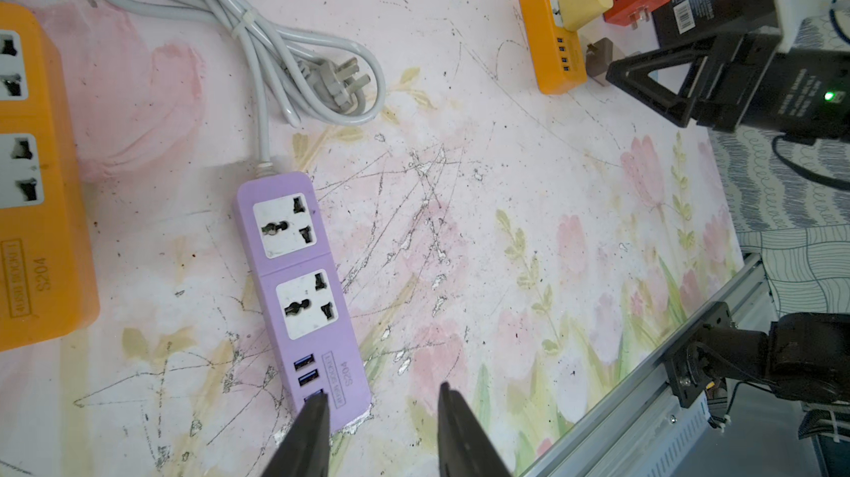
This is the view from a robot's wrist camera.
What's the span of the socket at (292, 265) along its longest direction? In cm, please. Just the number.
15.8
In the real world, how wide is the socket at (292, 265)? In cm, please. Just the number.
5.0
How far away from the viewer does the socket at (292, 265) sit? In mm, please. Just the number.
218
